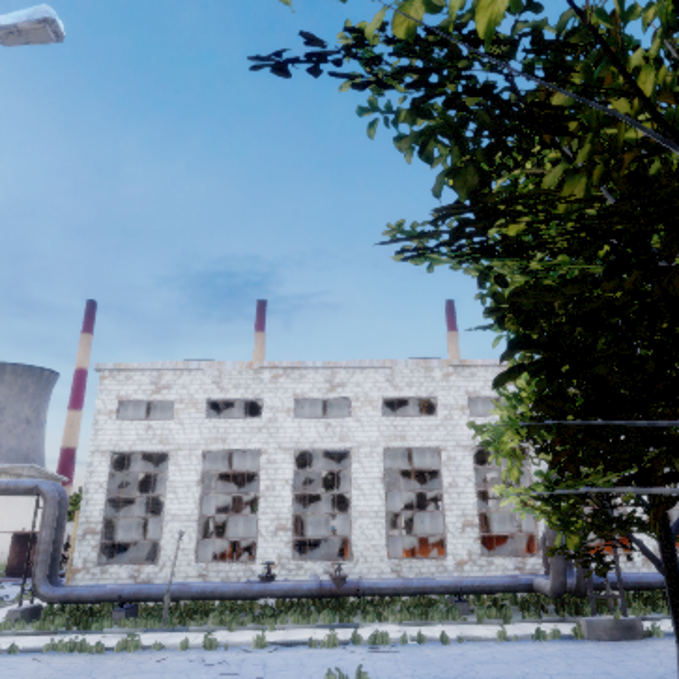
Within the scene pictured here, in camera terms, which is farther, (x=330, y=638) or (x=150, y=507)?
(x=150, y=507)

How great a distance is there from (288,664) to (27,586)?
2930 centimetres

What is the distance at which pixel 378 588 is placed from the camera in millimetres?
24960

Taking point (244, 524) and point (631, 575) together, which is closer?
point (631, 575)

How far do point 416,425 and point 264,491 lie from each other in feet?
26.8

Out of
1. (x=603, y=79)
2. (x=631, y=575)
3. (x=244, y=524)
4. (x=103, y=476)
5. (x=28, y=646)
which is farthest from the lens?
(x=244, y=524)

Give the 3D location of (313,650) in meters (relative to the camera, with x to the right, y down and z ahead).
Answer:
(-0.73, 9.15, 19.04)

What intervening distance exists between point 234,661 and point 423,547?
16.7 m

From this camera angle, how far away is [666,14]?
8.71ft

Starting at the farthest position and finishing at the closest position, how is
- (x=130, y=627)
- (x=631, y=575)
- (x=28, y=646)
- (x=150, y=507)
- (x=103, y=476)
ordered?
(x=150, y=507) → (x=103, y=476) → (x=631, y=575) → (x=130, y=627) → (x=28, y=646)

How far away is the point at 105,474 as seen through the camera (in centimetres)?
3054

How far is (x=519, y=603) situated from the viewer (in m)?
25.6

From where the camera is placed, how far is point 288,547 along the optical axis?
29630 millimetres

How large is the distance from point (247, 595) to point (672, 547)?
20.5 meters

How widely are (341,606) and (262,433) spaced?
8.85m

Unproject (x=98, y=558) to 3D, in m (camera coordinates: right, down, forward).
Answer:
(-11.22, 10.03, 29.67)

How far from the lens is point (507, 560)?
2942cm

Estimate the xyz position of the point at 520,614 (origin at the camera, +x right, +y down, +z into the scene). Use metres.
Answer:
(7.22, 10.68, 24.66)

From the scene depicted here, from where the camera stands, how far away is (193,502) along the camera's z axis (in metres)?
30.2

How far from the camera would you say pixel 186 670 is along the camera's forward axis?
16.9 metres

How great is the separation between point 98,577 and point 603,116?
31.4 meters

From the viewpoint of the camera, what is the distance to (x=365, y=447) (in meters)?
30.8

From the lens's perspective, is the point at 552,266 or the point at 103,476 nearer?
the point at 552,266
